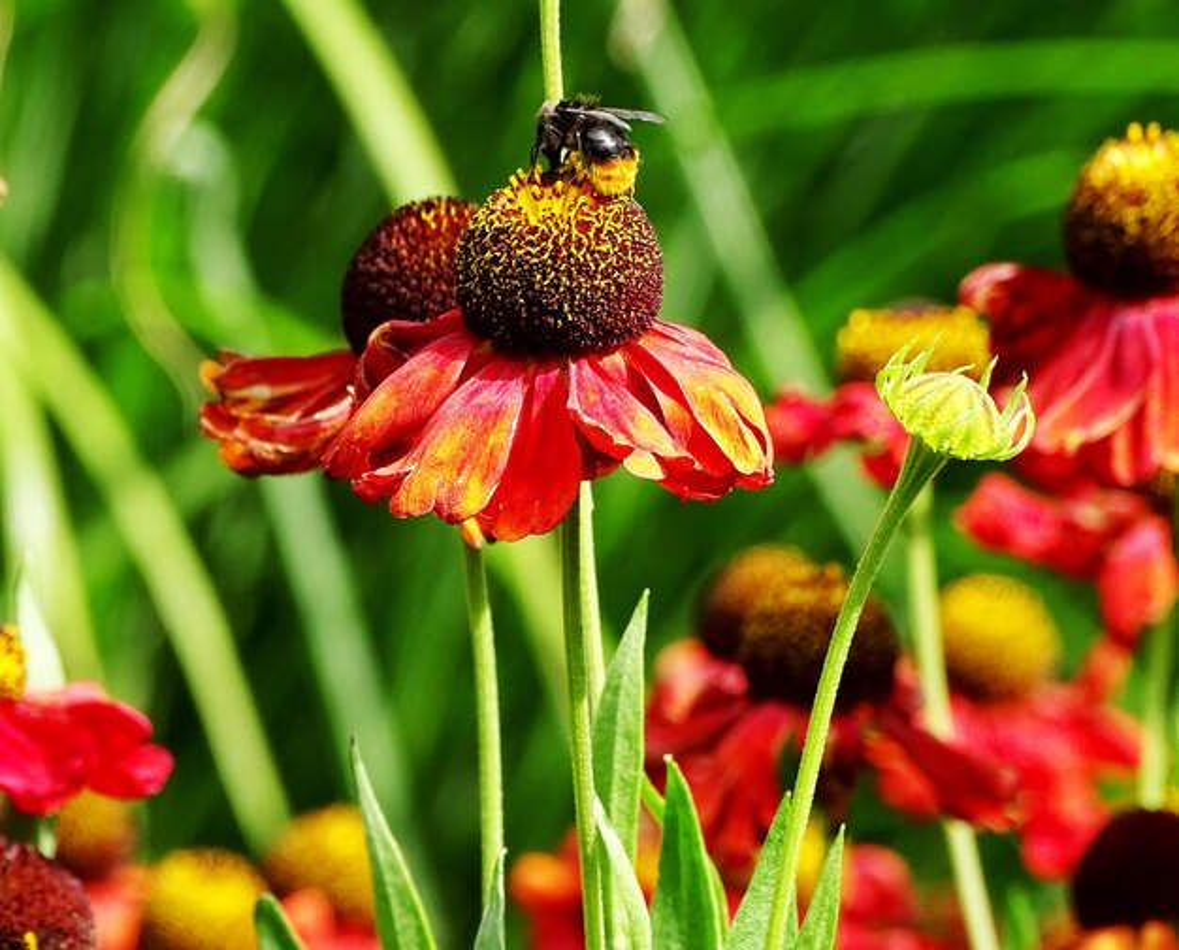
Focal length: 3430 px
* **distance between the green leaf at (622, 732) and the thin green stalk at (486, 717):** 13 mm.
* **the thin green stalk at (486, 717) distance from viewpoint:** 327 mm.
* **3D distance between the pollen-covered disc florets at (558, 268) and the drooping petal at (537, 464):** 23 mm.
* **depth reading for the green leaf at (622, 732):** 324 mm.
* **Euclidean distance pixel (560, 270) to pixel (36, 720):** 78 mm.
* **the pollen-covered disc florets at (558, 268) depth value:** 326 mm.
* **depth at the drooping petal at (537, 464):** 312 mm.
